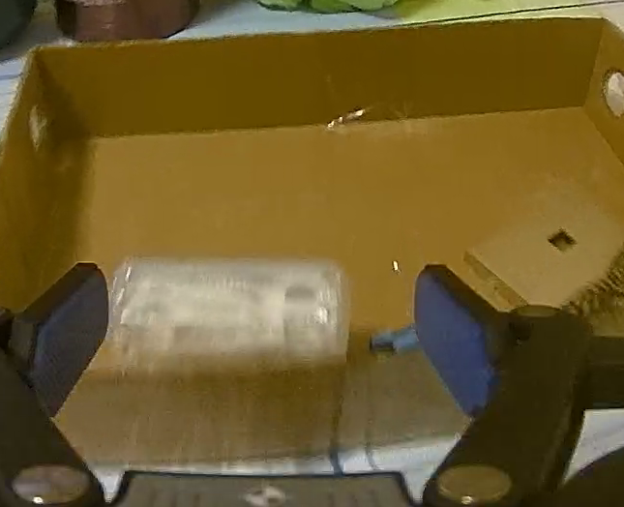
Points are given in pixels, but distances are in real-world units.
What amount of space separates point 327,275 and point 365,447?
6.9 centimetres

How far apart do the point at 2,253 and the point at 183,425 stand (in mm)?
108

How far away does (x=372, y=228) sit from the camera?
1.167ft

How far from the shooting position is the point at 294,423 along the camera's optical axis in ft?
0.800

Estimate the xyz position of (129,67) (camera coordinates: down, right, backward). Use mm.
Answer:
(-98, -98, -366)

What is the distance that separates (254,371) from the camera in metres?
0.218

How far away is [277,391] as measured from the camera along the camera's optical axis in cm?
22.7

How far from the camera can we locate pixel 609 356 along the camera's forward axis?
9.4cm

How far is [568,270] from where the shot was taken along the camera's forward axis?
0.325 metres

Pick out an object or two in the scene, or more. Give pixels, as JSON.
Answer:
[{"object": "clear plastic case", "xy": [228, 313]}]

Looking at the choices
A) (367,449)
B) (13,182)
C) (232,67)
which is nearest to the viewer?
(367,449)

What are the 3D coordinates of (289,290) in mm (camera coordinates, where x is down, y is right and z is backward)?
(13, -8, -251)

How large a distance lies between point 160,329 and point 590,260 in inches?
8.08

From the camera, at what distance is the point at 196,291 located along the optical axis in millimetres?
249

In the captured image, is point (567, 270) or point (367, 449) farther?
point (567, 270)

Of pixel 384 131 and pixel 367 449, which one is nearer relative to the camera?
pixel 367 449

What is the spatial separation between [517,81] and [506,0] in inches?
6.45

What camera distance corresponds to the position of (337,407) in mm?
240
